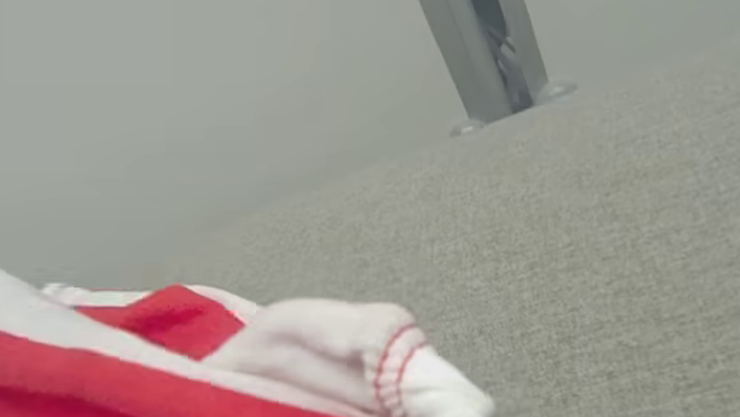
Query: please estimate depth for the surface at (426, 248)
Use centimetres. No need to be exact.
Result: Roughly 23 cm.
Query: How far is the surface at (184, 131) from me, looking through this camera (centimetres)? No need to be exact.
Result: Roughly 63 cm.
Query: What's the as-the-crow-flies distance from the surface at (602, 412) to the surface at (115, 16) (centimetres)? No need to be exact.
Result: Roughly 55 cm.
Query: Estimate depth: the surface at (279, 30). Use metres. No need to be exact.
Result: Roughly 0.58 m.
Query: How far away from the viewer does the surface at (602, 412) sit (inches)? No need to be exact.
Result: Roughly 5 in.
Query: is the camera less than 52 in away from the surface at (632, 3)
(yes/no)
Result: Yes.
